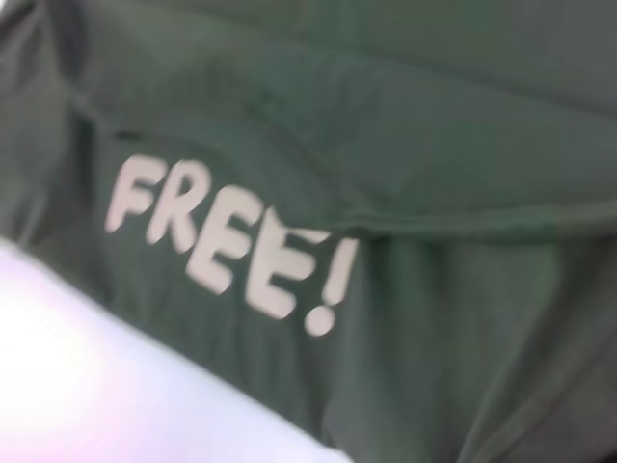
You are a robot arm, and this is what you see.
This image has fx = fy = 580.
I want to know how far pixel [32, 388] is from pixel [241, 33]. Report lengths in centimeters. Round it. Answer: About 26 cm.
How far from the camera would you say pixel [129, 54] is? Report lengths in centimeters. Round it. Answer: About 39 cm.
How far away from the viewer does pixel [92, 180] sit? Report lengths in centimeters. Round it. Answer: About 38 cm.
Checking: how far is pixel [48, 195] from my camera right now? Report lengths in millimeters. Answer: About 391 mm.
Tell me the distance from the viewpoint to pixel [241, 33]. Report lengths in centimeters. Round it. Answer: About 34 cm.
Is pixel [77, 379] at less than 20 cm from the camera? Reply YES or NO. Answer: NO.
